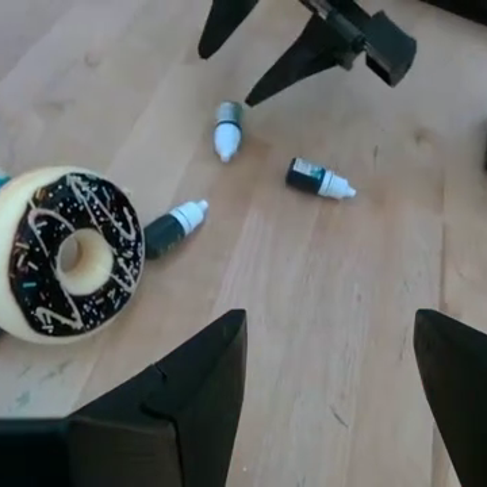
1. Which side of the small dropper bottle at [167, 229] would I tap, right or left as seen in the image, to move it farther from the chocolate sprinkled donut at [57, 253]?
left
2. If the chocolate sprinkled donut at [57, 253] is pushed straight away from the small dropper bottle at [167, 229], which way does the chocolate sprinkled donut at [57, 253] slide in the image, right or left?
left
